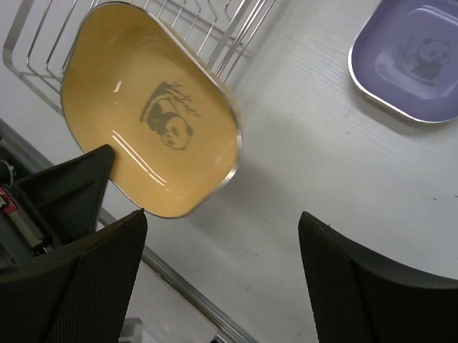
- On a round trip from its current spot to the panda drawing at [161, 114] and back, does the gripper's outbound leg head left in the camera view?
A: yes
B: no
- A
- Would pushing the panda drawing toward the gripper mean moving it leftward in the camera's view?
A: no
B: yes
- A
